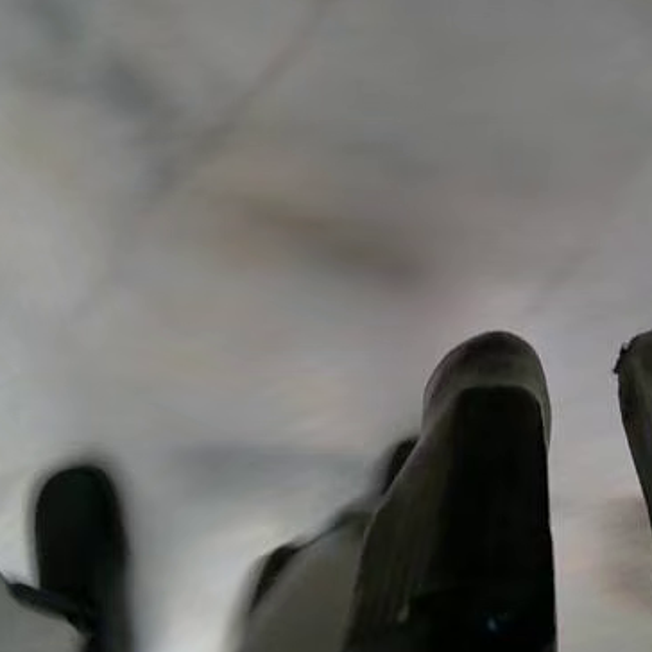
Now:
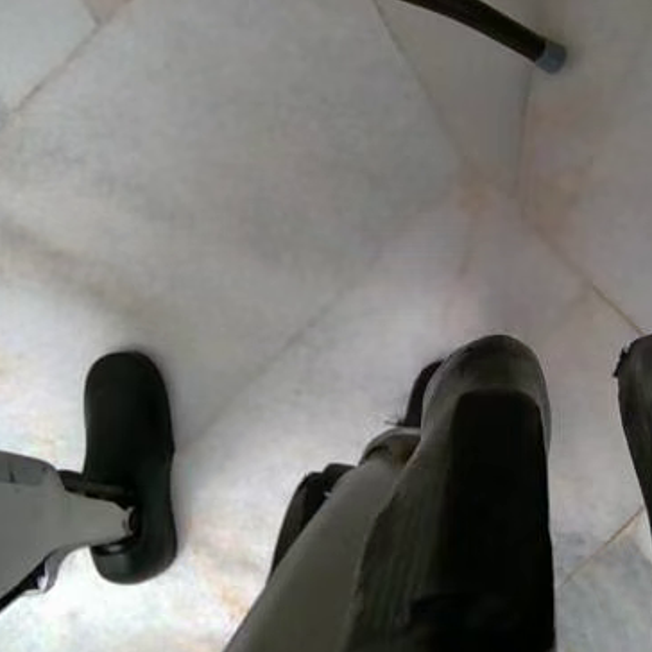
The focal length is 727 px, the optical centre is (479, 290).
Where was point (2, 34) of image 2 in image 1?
[227, 20]
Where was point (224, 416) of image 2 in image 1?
hidden
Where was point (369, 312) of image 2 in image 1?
[622, 240]
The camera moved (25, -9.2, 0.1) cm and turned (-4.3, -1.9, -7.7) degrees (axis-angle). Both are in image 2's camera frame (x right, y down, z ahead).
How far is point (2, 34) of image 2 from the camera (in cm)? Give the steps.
Same point in image 1: (227, 20)
Lens distortion: small
Corrected for the turn = (227, 20) rotated by (4.3, 1.9, 7.7) degrees = (289, -72)
Shift in x = 289 − 2 = 287 px
Pixels from centre = 289 − 479 = -190 px
Depth = (focal length × move right − pixels from centre × move ahead) / shift = (727 × 25 − (-190) × 0.1) / 287 = (18175 − (-19)) / 287 = 18194 / 287 = 63.4 cm
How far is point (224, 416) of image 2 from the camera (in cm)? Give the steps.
Same point in image 1: hidden, so can't triangulate
Estimated depth ≈ 63.5 cm
